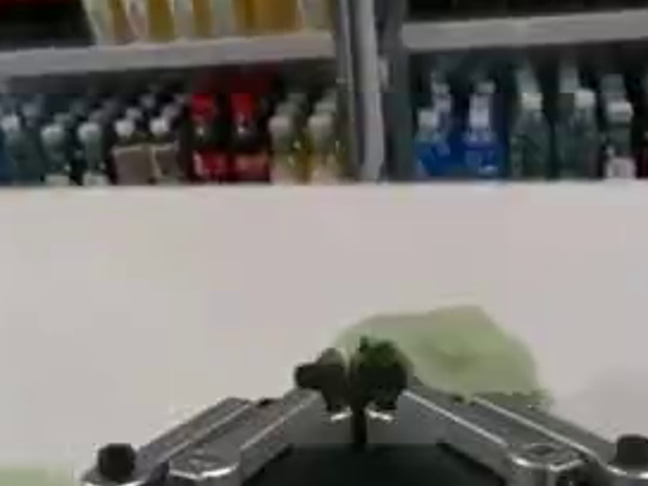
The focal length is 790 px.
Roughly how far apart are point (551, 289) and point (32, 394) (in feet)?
0.926

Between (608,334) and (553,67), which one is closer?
(608,334)

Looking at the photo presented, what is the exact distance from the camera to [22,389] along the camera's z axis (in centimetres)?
41.1

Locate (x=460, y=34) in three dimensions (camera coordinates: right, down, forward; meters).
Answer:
(0.211, -0.320, 1.199)

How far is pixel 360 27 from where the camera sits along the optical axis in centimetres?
114.7

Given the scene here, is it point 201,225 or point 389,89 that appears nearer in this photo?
point 201,225

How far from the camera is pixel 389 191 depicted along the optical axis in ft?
1.863

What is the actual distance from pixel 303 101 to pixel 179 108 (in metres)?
0.234

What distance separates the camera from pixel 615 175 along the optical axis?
4.143 feet

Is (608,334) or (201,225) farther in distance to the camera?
(201,225)

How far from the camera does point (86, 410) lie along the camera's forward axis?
0.390 m

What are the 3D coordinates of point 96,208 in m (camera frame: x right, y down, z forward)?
(-0.171, -0.026, 0.595)

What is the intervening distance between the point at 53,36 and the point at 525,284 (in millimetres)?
1148

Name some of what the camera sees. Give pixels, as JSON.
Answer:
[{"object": "shirt", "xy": [477, 344]}]

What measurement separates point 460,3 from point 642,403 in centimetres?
97.8

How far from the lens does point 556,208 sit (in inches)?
20.50

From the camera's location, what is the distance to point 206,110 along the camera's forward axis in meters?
1.379

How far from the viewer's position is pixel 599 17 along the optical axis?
45.33 inches
